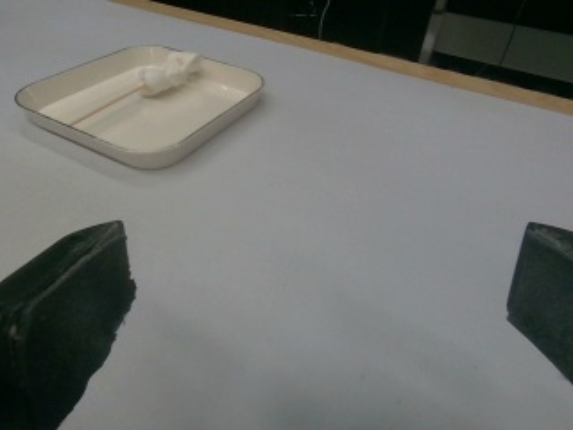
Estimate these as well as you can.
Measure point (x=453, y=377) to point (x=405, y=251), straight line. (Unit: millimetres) About 70 millimetres.
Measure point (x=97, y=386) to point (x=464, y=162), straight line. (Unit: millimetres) About 264 millimetres.
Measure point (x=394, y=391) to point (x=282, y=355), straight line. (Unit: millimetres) About 47 millimetres.
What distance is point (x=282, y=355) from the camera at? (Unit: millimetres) About 164 millimetres.
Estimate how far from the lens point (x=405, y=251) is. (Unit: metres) About 0.213 metres.
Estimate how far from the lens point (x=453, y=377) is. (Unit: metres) About 0.162 metres.
